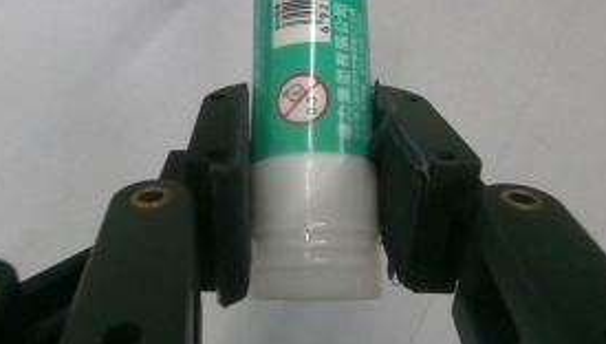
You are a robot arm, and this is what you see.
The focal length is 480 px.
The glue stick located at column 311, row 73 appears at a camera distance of 8.3 centimeters.
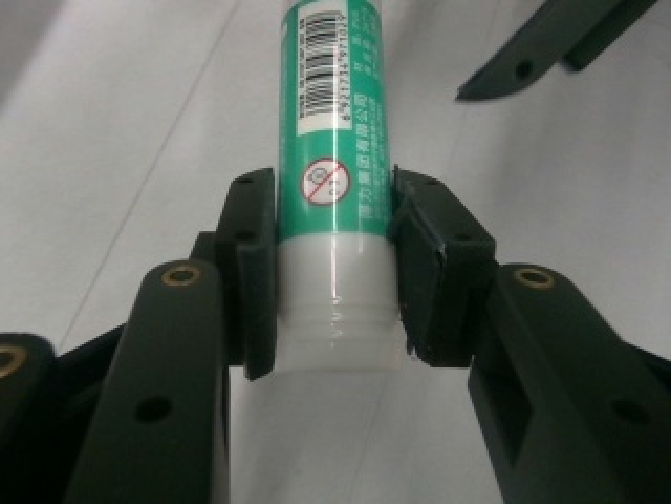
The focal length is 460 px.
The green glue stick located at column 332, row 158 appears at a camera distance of 8.3 centimeters.
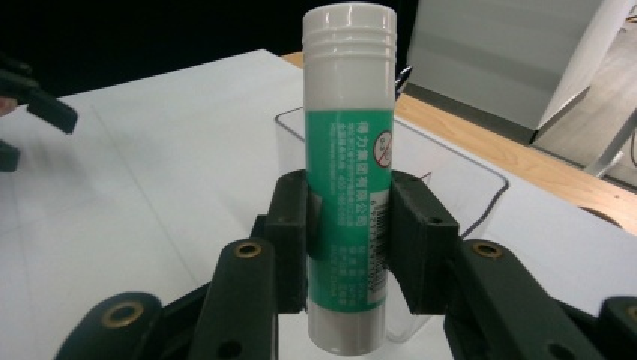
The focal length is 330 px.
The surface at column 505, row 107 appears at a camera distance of 152.2 centimeters.
